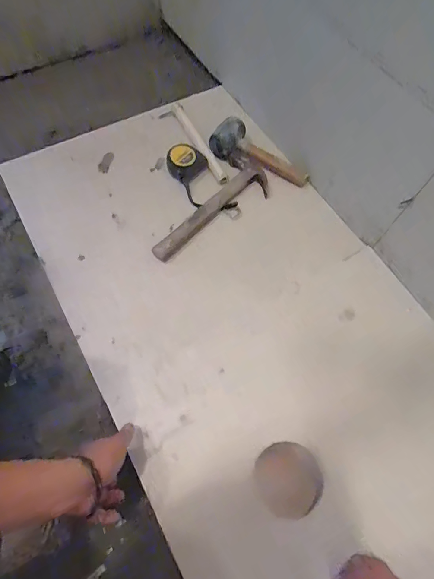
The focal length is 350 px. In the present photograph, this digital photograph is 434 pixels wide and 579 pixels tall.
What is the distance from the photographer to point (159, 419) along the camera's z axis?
1.825ft

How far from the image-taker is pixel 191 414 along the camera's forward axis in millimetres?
560

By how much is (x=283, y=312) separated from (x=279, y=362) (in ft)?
0.309

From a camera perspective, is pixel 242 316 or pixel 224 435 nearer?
pixel 224 435

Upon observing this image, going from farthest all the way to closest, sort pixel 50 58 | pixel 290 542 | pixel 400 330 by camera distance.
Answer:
pixel 50 58, pixel 400 330, pixel 290 542

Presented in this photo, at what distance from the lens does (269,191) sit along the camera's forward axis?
30.19 inches

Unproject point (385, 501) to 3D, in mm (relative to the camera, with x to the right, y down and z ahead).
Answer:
(267, 335, 544)

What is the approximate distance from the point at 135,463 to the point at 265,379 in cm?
24.4

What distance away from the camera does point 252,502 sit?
550 millimetres

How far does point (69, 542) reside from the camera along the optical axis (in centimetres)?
51.8

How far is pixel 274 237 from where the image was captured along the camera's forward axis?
0.724 metres

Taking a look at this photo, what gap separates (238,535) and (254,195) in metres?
0.629

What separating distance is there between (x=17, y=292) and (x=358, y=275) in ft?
2.229

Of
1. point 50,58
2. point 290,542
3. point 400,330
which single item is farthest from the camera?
point 50,58

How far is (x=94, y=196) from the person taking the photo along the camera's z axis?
2.406 ft

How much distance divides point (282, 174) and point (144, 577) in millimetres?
783

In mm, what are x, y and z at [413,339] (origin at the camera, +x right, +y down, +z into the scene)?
(351, 89, 618)

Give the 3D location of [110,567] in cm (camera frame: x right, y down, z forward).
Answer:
(-15.8, 41.3, 51.2)

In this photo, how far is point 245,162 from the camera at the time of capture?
78.2 cm

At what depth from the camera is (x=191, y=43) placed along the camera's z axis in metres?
0.860

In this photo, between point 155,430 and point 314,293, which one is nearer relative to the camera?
point 155,430

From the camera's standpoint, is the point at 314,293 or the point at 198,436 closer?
the point at 198,436

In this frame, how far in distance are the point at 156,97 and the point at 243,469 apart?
92.7cm
